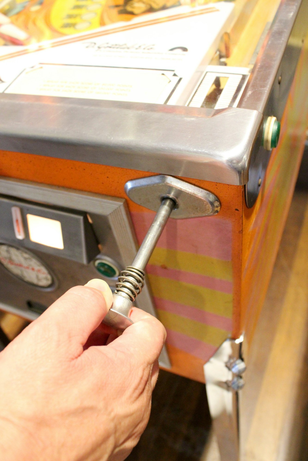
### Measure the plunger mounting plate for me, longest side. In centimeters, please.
~9.2 centimeters

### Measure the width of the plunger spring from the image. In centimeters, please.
~2.2 centimeters

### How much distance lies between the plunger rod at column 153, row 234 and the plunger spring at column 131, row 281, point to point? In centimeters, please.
~5.6 centimeters

